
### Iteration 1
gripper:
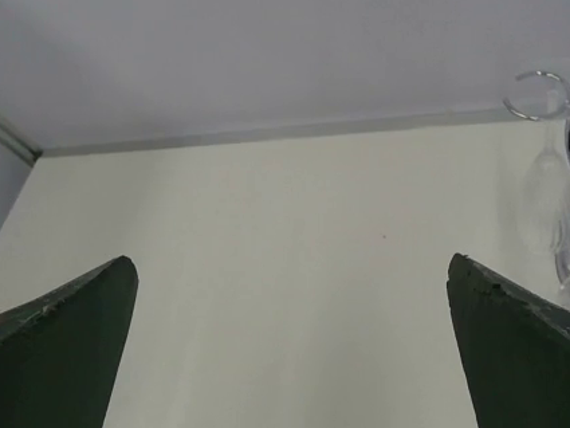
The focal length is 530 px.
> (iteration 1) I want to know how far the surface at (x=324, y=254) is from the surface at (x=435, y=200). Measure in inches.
5.8 in.

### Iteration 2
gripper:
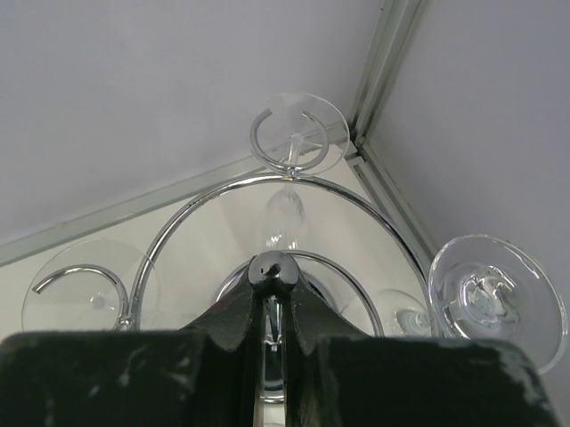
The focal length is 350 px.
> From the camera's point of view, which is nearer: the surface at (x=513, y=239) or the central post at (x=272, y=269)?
The central post at (x=272, y=269).
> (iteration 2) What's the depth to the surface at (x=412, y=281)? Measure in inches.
16.2 in.
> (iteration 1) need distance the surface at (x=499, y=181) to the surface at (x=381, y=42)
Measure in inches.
8.6 in.

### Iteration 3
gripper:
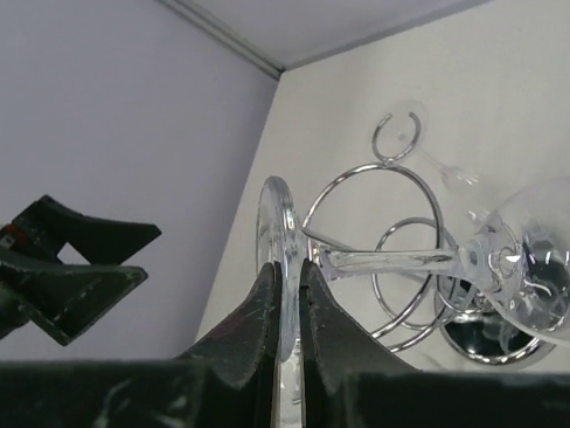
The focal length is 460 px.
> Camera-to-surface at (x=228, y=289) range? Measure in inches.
35.6 in.
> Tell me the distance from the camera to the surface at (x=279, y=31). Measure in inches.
37.4 in.
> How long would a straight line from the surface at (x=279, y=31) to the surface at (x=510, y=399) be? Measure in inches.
39.4 in.

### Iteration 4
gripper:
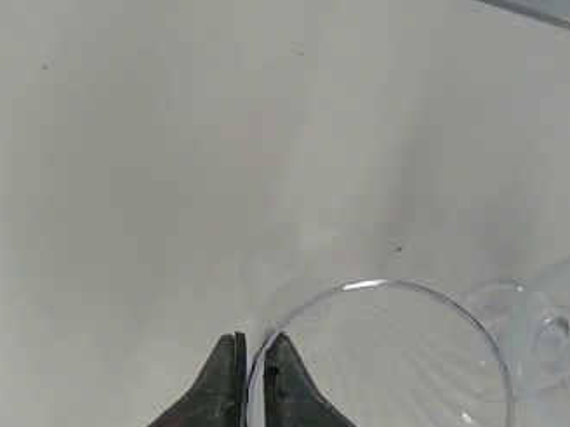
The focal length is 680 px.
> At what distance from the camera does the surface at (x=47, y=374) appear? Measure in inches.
15.5 in.

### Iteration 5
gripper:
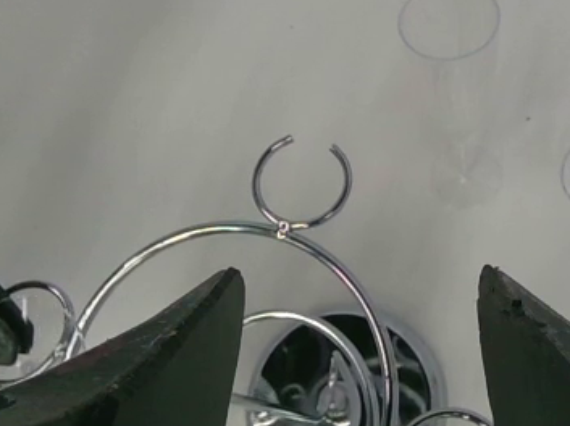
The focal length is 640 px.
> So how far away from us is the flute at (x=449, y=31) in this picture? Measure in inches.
13.9 in.
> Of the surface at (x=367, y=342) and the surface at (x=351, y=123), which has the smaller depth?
The surface at (x=367, y=342).
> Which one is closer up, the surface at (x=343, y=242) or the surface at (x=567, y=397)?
The surface at (x=567, y=397).
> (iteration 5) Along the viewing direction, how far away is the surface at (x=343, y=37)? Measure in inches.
23.4 in.
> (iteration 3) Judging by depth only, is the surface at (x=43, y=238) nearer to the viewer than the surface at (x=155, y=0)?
Yes.

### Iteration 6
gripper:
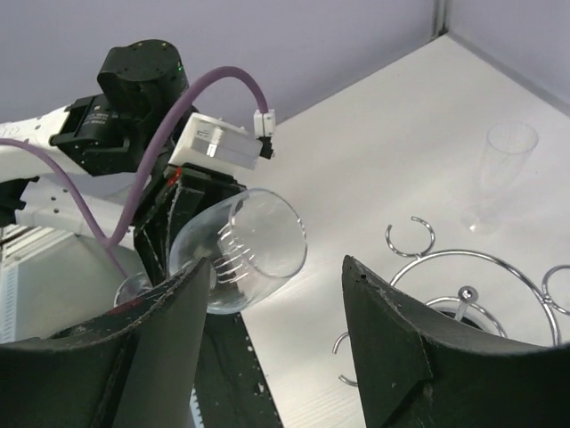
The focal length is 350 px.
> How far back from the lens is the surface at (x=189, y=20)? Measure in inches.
25.5 in.
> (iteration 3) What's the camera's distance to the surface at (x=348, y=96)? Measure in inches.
32.6 in.
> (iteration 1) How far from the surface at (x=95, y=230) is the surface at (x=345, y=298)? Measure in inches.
16.7 in.
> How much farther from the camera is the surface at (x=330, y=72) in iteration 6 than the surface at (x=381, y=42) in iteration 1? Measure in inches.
9.1 in.
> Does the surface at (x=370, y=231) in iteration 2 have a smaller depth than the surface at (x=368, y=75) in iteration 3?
Yes.
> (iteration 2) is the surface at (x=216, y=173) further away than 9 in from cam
Yes.
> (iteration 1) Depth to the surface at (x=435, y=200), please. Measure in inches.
24.6 in.
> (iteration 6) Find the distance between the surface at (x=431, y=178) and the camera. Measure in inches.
25.8 in.
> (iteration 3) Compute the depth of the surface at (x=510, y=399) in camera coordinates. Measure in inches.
1.3 in.
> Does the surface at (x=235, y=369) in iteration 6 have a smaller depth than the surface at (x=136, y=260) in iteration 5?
No.
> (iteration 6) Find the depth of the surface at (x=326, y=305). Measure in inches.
23.2 in.
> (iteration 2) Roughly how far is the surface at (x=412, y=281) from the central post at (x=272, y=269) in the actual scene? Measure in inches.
13.1 in.
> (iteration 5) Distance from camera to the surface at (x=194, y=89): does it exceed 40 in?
No.
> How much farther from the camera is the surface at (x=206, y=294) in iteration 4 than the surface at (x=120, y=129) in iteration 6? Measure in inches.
2.5 in.
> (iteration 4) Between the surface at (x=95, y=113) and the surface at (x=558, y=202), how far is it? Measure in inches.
11.2 in.
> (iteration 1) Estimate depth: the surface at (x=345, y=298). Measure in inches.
23.8 in.
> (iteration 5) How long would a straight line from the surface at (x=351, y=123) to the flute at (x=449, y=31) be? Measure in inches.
8.3 in.
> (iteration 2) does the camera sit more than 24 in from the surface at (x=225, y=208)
No.
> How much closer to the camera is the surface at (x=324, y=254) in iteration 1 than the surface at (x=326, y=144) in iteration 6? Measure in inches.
4.8 in.
